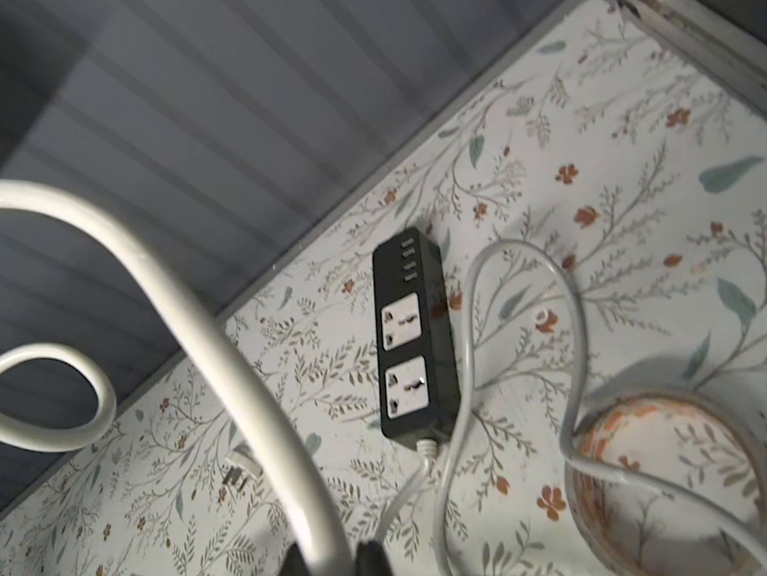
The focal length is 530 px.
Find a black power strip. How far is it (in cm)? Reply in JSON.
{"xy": [416, 382], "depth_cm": 37.2}
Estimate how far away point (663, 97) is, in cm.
36.2
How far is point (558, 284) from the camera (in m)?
0.359
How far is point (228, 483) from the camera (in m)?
0.507
